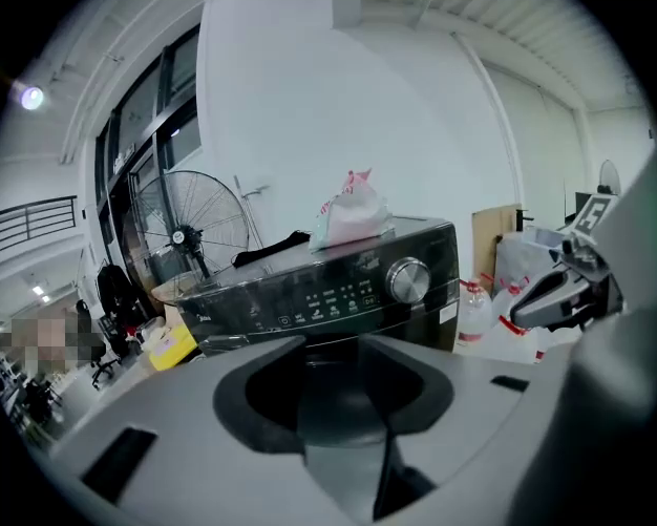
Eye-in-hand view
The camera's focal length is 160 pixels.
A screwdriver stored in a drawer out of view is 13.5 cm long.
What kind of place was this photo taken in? It was taken indoors, in a large room with white walls and a high ceiling.
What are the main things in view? Black appliance, whitish plastic bag, large fan, red-capped containers, gripper
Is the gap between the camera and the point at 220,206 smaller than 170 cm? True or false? true
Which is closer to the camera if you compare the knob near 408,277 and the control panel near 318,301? The knob.
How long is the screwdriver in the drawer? The screwdriver is 13.5 cm long.
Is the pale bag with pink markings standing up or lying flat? The bag is standing up, with its top bunched together.
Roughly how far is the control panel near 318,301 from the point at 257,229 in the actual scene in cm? Approximately 90.5 cm.
